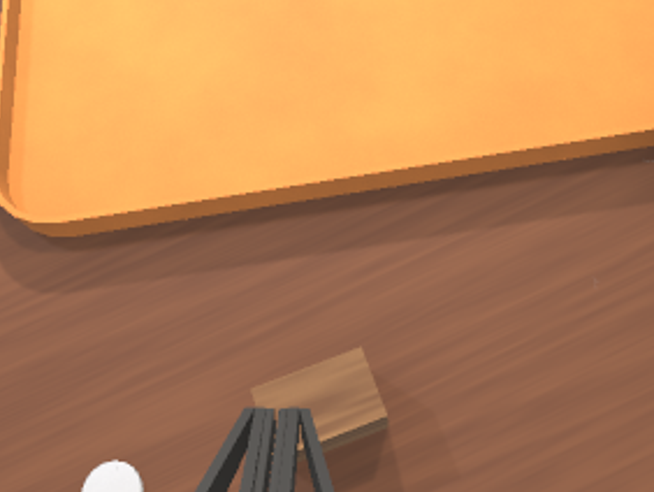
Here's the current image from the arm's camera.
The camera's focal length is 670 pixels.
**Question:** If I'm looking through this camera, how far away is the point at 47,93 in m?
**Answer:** Approx. 0.256 m

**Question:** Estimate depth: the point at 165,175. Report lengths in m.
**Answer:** Approx. 0.239 m

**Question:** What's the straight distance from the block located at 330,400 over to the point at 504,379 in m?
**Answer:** Approx. 0.058 m

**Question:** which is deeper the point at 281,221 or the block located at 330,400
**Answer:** The point at 281,221

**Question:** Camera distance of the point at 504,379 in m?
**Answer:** Approx. 0.205 m

